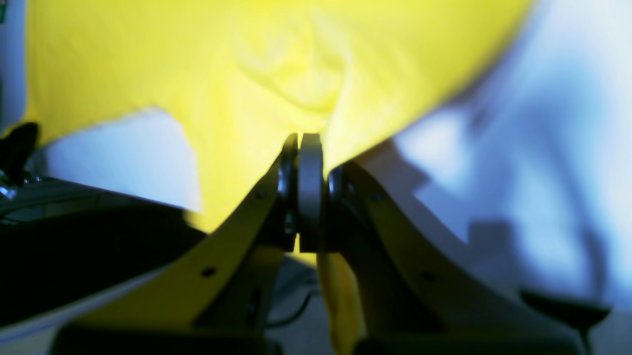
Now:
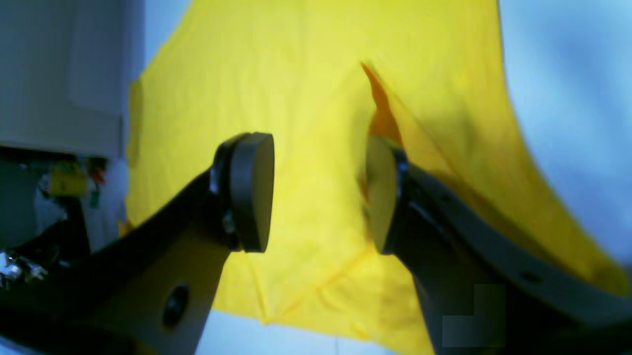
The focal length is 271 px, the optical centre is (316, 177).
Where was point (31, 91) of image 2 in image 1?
out of view
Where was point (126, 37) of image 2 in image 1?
out of view
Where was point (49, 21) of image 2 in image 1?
out of view
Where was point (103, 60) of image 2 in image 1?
out of view
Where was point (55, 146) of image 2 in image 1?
out of view
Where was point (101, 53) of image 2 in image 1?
out of view
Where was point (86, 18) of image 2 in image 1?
out of view
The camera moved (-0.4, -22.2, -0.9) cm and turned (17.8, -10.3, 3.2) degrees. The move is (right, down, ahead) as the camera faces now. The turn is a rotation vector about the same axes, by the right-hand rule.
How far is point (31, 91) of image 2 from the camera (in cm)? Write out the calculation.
Match in image 1: out of view, so can't triangulate
Depth ≈ 54.3 cm
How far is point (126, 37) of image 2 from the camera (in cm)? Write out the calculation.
Match in image 1: out of view, so can't triangulate
Depth ≈ 64.0 cm
